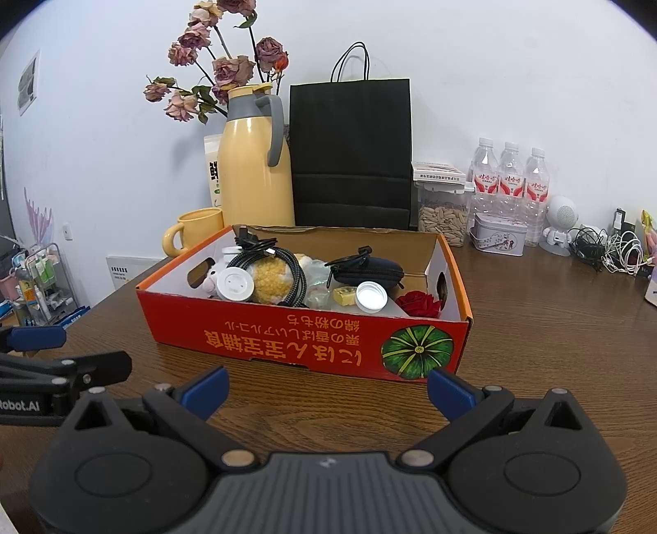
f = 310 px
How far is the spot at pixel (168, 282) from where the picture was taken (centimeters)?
32.7
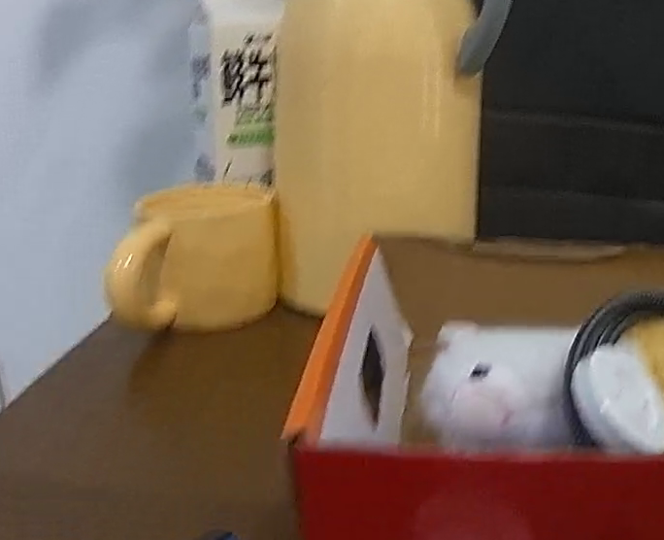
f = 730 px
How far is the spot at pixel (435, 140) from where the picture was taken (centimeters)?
44.4
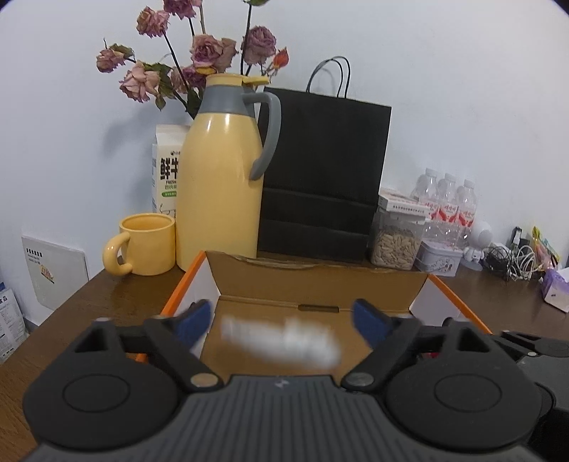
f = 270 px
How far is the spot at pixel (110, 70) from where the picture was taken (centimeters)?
38.4
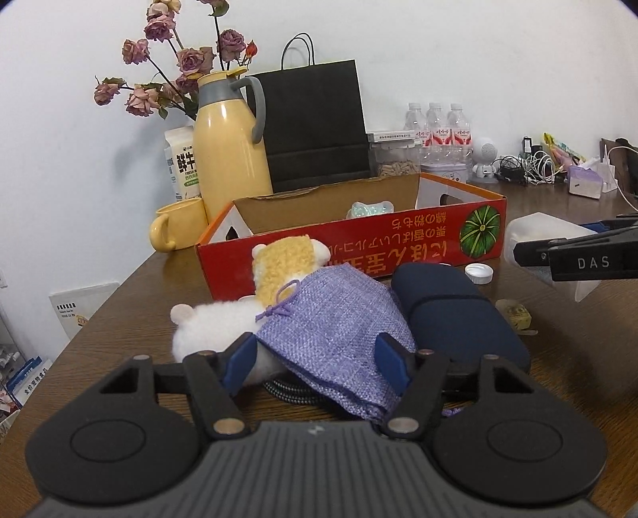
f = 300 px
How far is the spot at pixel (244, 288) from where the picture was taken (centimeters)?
27.4
